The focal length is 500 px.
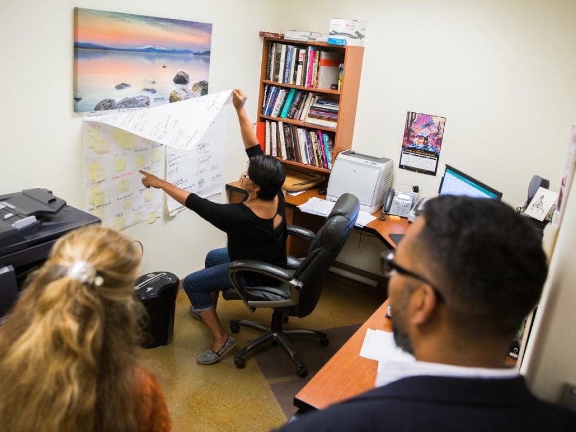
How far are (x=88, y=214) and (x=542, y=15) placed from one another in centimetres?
279

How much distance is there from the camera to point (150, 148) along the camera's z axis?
291cm

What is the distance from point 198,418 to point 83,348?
5.17 ft

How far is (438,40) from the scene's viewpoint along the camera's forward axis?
330 cm

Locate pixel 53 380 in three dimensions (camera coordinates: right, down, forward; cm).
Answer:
(-46, 32, 99)

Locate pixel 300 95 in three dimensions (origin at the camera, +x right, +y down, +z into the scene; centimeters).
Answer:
(9, -89, 369)

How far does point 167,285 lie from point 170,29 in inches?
56.8

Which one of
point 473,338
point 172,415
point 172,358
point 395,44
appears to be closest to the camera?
point 473,338

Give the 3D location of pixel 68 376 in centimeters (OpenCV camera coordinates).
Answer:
(-44, 32, 100)

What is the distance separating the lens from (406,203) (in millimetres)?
3439

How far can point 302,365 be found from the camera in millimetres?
2809

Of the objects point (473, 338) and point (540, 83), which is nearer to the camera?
point (473, 338)

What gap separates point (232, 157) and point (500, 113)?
6.08ft

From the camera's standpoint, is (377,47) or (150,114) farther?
(377,47)

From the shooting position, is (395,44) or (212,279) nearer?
(212,279)

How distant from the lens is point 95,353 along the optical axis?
104 cm

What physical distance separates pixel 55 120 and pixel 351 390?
183 cm

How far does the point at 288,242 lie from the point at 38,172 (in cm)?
182

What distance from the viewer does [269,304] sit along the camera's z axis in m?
2.63

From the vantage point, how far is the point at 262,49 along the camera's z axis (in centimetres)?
368

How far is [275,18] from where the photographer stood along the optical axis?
3.71 m

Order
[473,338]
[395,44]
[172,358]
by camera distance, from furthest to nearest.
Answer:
[395,44] → [172,358] → [473,338]

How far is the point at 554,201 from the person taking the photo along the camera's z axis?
284 centimetres
